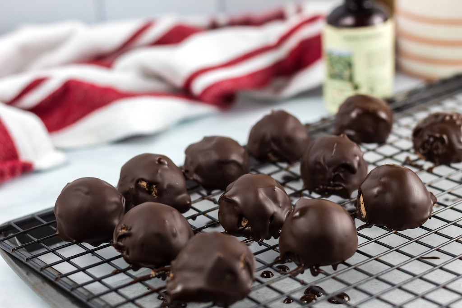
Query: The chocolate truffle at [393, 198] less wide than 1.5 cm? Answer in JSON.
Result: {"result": false}
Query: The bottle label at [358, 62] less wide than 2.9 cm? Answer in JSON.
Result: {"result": false}
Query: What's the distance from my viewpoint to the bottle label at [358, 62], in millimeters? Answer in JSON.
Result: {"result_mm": 518}
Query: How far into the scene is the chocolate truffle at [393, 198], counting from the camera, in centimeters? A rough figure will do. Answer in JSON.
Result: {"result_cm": 36}
